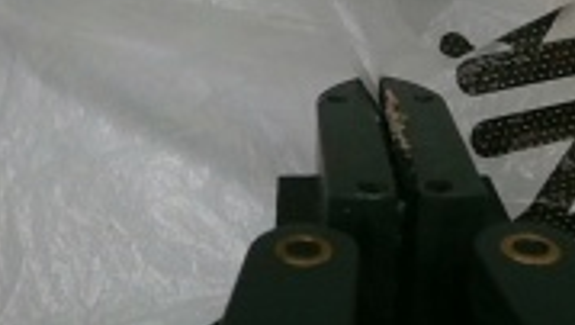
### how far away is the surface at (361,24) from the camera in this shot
159 mm.

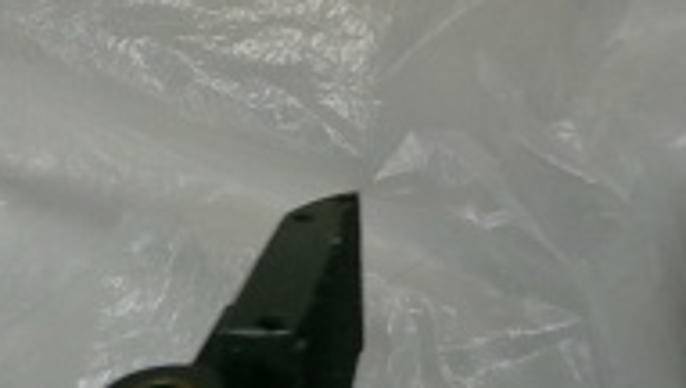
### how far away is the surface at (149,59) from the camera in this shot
189 mm.

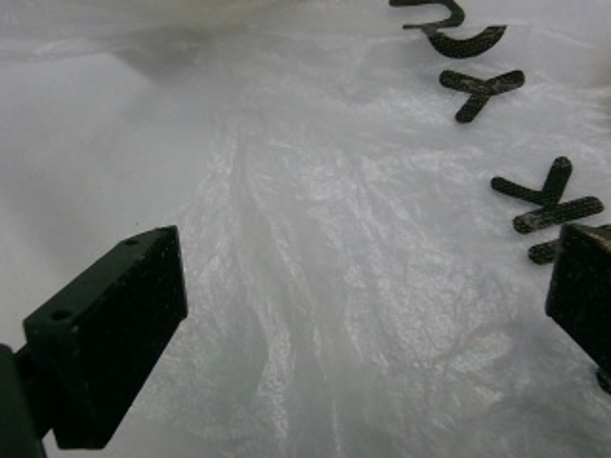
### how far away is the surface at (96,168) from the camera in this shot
161 mm.

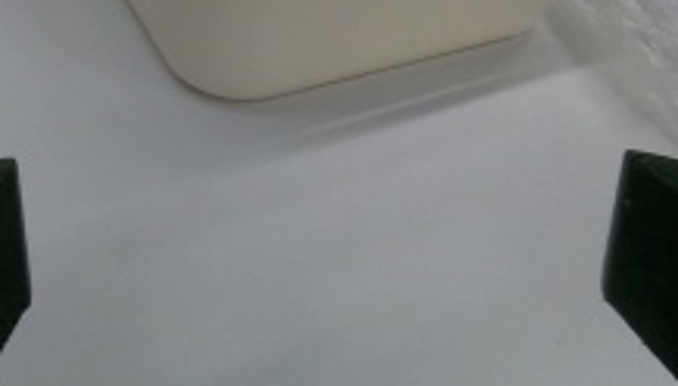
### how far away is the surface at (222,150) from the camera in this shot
233 mm.

